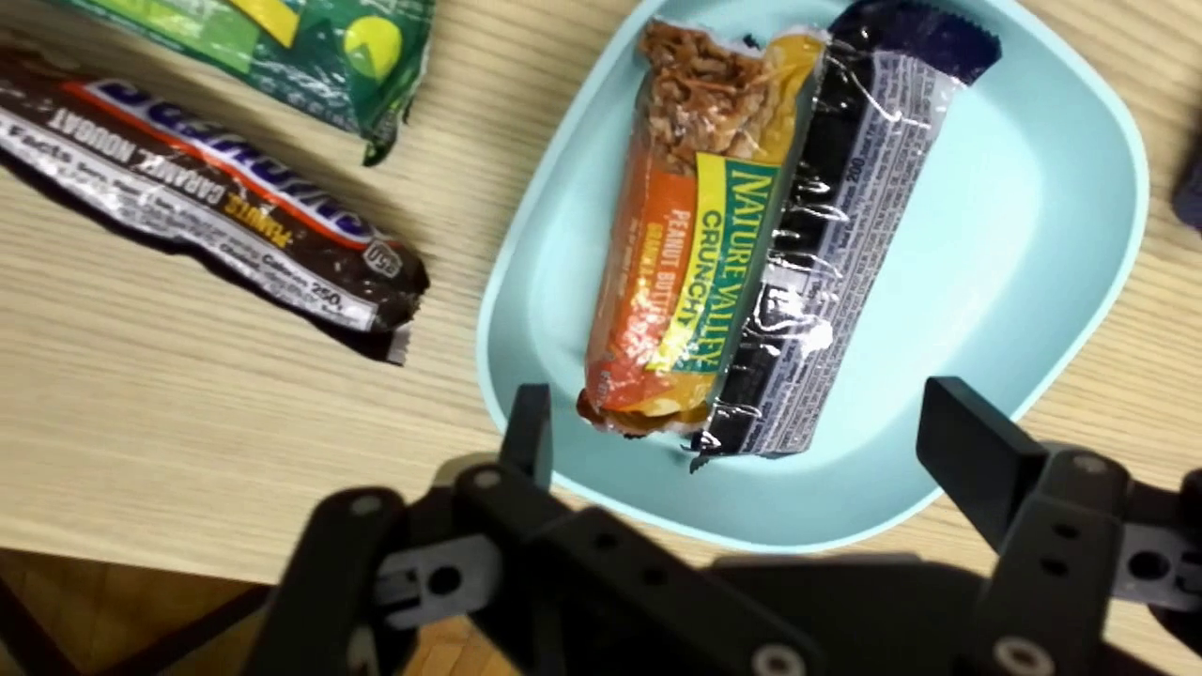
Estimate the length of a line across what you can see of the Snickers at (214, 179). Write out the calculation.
Actual size ≈ 3.2 cm
Edges: (182, 243), (237, 134)
Size in pixels = √((237 − 182)² + (243 − 134)²) = 122 px
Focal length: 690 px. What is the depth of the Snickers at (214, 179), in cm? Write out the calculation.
Distance from the camera = focal length × actual size / size in pixels = 690 × 3.2 / 122 = 18.1 cm
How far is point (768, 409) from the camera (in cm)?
21.7
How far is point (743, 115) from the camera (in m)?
0.18
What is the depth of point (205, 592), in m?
1.24
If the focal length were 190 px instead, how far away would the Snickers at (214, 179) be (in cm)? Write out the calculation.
Distance from the camera = focal length × actual size / size in pixels = 190 × 3.2 / 122 = 5.0 cm
